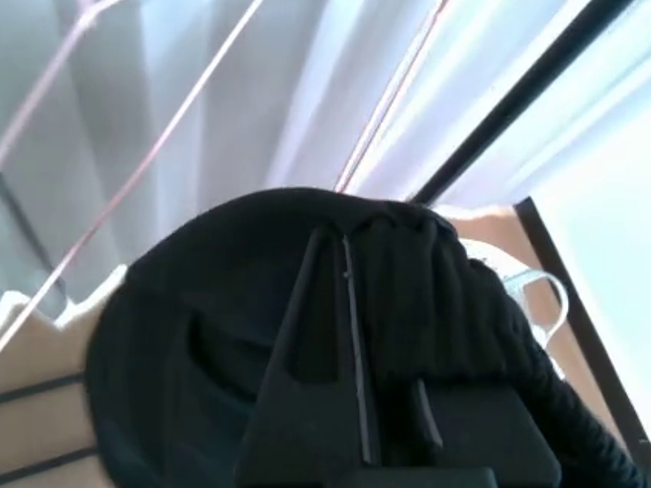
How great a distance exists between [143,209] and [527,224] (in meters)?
1.322

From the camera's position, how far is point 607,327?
152.1 centimetres

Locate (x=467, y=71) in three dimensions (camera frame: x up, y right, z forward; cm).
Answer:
(30.2, 24.7, 87.7)

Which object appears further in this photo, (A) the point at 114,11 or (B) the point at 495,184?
(B) the point at 495,184

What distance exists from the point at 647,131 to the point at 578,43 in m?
1.202

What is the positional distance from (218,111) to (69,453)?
82.9 cm

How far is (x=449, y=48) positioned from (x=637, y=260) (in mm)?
981

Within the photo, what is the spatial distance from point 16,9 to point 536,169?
133.6cm

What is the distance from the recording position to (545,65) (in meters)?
0.359

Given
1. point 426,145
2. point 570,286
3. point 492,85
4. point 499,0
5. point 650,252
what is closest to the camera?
point 499,0

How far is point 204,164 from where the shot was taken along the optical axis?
0.887 meters

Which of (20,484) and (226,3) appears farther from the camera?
(20,484)

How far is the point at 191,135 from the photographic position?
0.795m

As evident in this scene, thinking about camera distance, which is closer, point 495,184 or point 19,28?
point 19,28

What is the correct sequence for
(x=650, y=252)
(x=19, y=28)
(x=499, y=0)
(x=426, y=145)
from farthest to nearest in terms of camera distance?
(x=650, y=252) → (x=426, y=145) → (x=499, y=0) → (x=19, y=28)

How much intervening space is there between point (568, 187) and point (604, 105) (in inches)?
17.79

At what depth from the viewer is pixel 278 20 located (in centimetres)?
62.4

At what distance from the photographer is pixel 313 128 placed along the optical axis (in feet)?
2.912

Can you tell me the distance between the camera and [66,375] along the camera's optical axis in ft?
3.754

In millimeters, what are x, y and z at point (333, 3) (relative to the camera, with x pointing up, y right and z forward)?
(294, 10, 613)

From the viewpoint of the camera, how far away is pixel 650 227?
4.417 ft

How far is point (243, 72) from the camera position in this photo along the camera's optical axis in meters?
0.702

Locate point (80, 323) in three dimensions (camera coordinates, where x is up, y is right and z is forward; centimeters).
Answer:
(-19.2, -59.6, 120.5)
